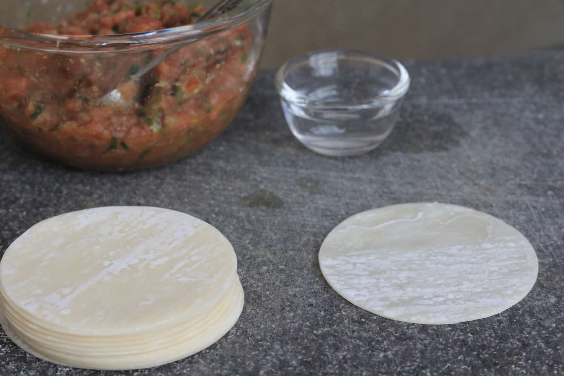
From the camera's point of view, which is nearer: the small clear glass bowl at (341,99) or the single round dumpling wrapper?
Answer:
The single round dumpling wrapper
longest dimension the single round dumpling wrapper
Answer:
Roughly 4.0 inches
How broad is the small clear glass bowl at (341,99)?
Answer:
Roughly 2.6 inches
